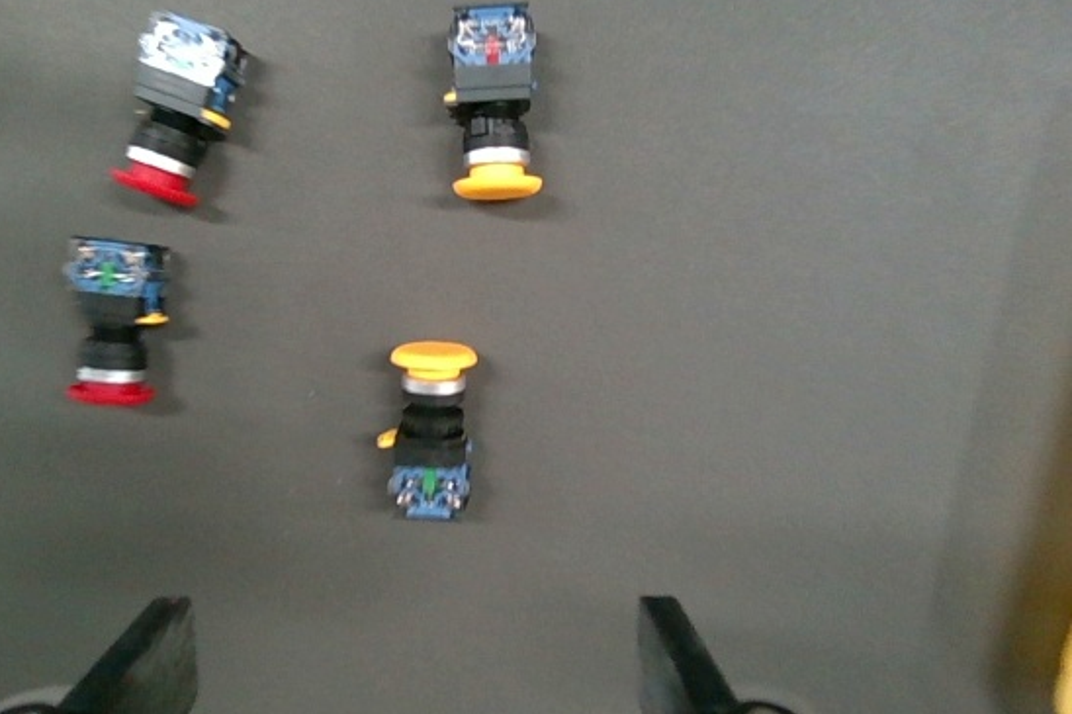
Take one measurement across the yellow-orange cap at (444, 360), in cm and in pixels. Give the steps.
Physical size: about 3.8 cm
Edge pixels: (392, 360), (476, 360)
Size in the image = 476 - 392 = 84 px
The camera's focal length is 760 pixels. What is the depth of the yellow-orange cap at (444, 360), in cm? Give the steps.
Distance from the camera = focal length * physical size / size in the image = 760 * 3.8 / 84 = 34.4 cm
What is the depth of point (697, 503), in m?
0.37
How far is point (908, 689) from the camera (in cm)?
37.5
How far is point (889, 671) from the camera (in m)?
0.38
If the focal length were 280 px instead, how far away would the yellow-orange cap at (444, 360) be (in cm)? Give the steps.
Distance from the camera = focal length * physical size / size in the image = 280 * 3.8 / 84 = 12.7 cm
